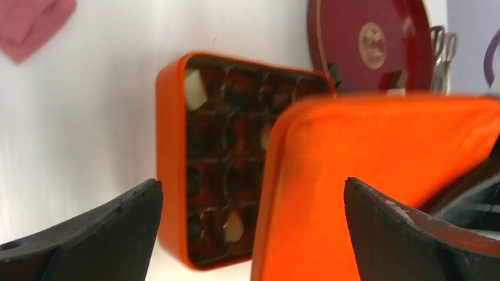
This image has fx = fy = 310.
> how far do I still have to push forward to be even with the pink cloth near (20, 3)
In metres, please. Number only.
0.136
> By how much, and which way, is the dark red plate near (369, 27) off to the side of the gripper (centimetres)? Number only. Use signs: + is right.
18.0
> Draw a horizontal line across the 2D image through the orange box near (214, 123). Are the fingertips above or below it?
below
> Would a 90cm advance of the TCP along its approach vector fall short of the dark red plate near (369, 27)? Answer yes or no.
no
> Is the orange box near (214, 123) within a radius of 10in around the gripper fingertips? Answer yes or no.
yes
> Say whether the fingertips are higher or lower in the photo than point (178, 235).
higher
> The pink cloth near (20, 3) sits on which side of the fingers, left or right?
left
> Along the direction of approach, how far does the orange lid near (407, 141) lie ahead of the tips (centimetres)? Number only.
4.1
